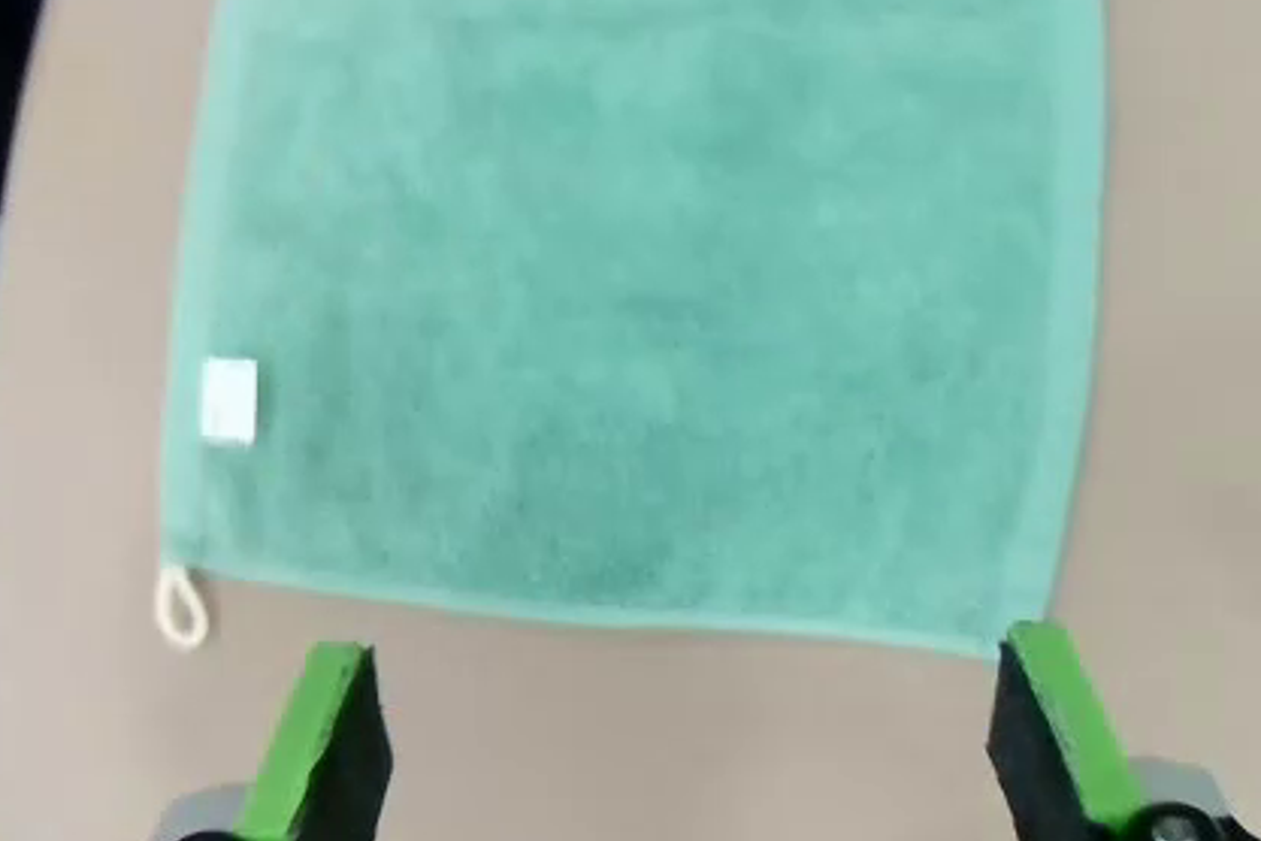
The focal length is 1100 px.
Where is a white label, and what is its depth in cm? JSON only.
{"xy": [225, 376], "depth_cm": 40.7}
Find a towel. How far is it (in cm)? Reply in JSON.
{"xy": [642, 216], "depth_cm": 38.6}
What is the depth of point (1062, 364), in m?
0.365
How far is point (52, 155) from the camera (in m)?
0.427
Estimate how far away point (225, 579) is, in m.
0.405
